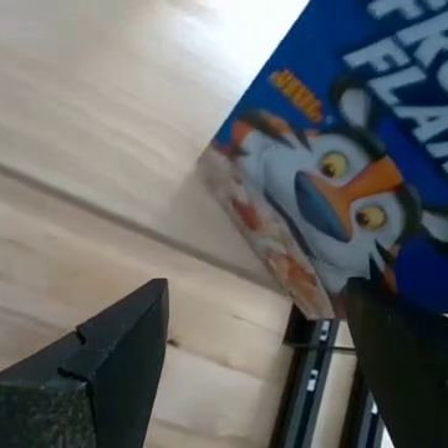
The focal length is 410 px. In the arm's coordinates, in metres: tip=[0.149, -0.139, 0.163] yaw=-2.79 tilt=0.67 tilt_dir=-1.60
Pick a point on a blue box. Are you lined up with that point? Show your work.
Blue box: pixel (416, 137)
Where the gripper would land if it went straight down: (164, 316)
Error right in the image ≈ 0.010 m
Error up in the image ≈ 0.023 m
Image right, in the arm's axes = (cos(yaw), sin(yaw)) = (cos(-2.79), sin(-2.79)) = (-0.939, -0.344)
Image up, in the arm's axes = (-sin(yaw), cos(yaw)) = (0.344, -0.939)
Move = error right × image right + error up × image up = 0.010 × (-0.939, -0.344) + 0.023 × (0.344, -0.939) = (-0.001, -0.025) m
Target = tip + move = (0.149, -0.139) + (-0.001, -0.025) = (0.148, -0.164) m
Distance to move = √((-0.001)² + (-0.025)²) = 0.025 m
Lined up (within 0.02 m)? 0.025 ≥ 0.02, so no
